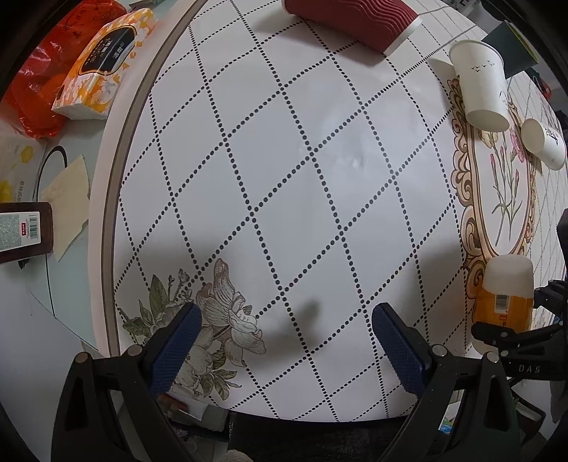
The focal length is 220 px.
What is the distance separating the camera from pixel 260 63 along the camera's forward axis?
5.70 inches

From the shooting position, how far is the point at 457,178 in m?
0.145

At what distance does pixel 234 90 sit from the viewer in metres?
0.149

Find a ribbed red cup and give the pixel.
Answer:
(351, 21)

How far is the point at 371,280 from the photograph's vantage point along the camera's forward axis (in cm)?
15.8

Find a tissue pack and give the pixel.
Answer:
(103, 65)

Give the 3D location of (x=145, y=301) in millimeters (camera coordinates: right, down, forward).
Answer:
(-137, 63, 173)

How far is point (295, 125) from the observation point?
0.151 metres

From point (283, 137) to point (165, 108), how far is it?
0.119m

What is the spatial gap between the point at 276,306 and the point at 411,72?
24.9 cm

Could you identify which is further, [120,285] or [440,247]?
[120,285]

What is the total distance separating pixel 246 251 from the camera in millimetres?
163

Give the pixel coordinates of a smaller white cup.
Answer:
(543, 143)

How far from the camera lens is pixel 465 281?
0.507 feet

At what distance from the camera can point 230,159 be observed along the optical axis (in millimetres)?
156

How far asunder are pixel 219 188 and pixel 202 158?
0.099 feet

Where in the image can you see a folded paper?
[67, 204]

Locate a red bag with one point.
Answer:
(34, 95)

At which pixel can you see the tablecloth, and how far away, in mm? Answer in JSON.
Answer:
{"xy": [284, 177], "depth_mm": 155}

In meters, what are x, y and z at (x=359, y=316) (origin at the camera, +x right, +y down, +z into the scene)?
(0.060, 0.064, 0.162)

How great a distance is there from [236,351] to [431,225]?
0.655 ft
